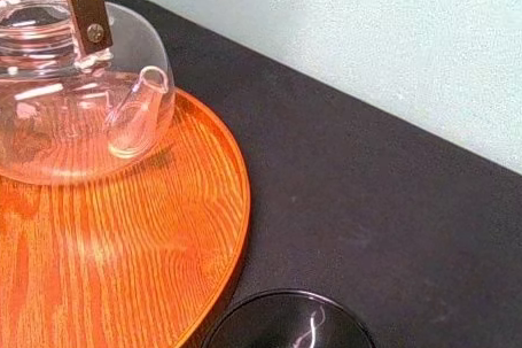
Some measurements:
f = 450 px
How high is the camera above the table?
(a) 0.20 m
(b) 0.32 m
a
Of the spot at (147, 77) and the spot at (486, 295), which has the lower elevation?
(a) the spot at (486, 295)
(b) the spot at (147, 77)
a
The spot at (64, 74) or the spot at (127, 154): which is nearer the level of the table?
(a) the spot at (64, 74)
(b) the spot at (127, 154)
b
